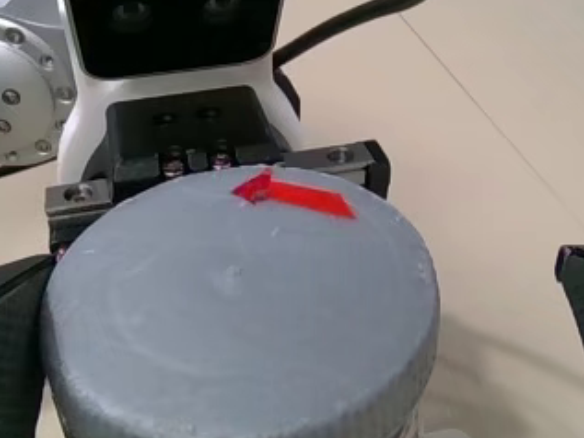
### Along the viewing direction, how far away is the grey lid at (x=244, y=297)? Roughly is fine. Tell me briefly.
The z-distance from the camera to the grey lid at (x=244, y=297) is 3 inches.

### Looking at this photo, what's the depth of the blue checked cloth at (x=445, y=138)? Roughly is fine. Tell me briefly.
This photo doesn't show any blue checked cloth.

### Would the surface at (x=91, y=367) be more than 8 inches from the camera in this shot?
no

